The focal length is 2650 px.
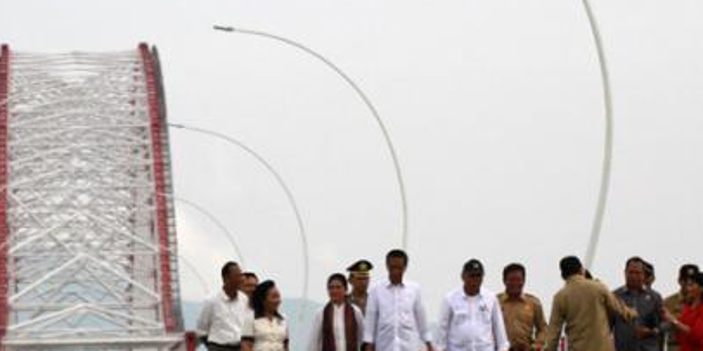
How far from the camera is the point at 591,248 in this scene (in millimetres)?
40702

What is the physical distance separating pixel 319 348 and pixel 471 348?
1.37 meters

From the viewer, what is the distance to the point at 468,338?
2338cm

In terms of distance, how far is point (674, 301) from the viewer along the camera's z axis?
953 inches

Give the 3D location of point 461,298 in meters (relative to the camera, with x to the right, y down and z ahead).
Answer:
(0.98, 1.10, 23.61)

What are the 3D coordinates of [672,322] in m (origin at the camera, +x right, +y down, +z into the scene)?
(2.75, 1.26, 22.68)

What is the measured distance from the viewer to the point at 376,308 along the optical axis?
23.5 meters

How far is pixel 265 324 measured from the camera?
2331 cm

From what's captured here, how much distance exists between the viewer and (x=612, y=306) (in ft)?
74.3

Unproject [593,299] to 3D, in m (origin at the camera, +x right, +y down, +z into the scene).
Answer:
(2.05, 1.06, 22.47)

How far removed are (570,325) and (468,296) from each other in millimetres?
1198

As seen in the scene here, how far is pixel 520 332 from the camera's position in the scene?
23949 mm

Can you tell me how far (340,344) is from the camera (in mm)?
23469

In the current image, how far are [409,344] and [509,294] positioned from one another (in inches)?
49.0

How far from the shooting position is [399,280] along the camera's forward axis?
23.6 m
